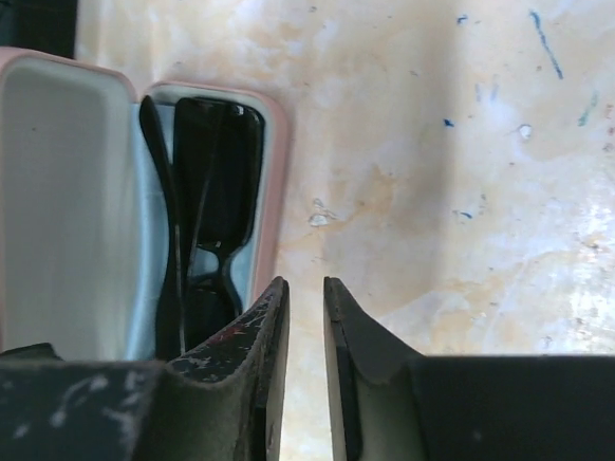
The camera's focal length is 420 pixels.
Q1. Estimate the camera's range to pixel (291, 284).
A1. 185 mm from the camera.

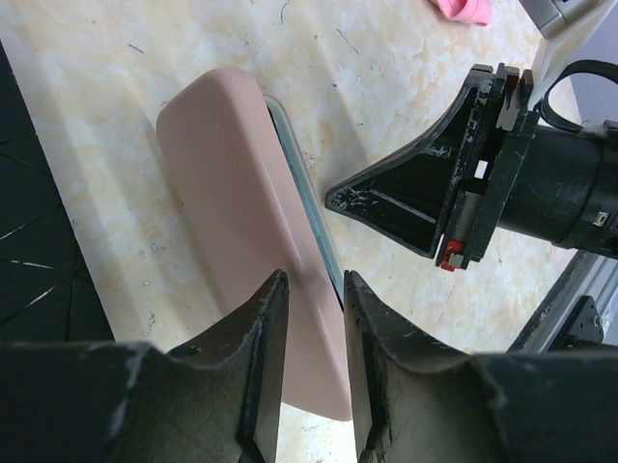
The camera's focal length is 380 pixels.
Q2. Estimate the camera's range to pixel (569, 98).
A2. 497 mm from the camera.

